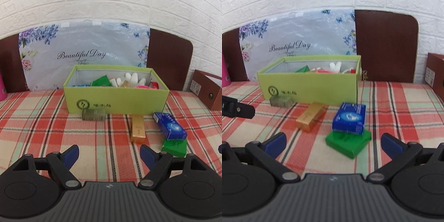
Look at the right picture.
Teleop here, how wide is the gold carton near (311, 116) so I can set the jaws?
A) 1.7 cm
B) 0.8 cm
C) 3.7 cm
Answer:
C)
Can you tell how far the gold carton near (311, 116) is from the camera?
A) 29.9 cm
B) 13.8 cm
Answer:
A)
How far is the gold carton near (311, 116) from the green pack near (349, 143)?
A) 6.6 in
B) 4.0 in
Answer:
B)
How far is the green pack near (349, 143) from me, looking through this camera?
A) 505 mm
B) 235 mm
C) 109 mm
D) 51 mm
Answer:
B)
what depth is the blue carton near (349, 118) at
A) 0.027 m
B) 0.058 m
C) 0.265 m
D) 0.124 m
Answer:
C)
